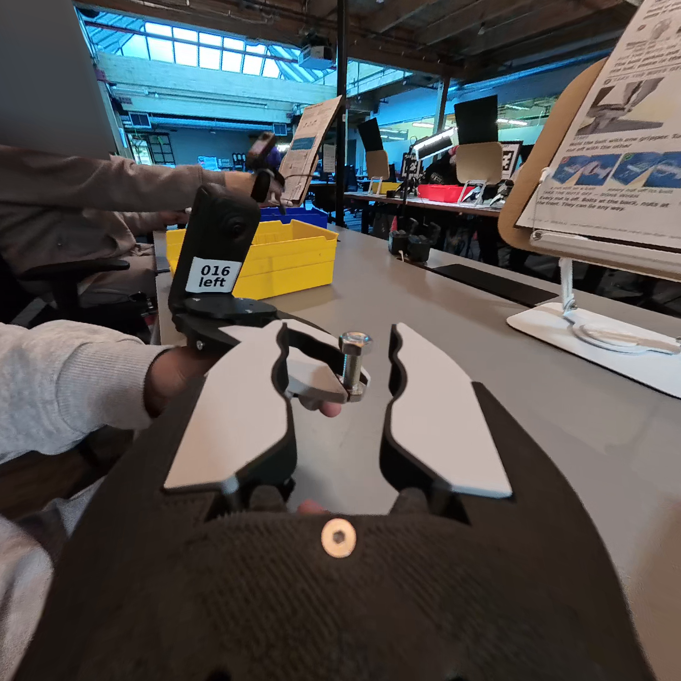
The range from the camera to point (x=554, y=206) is 36.4 centimetres.
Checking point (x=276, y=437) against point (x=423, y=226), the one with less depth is point (x=276, y=437).
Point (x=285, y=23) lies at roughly 470.8 centimetres from the camera.
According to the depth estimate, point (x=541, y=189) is 37.8 centimetres from the camera.
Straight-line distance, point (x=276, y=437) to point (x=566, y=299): 54.1 centimetres.
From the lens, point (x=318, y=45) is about 491.8 centimetres away.
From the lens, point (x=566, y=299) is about 45.3 centimetres away.
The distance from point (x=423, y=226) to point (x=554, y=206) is 206.5 centimetres.
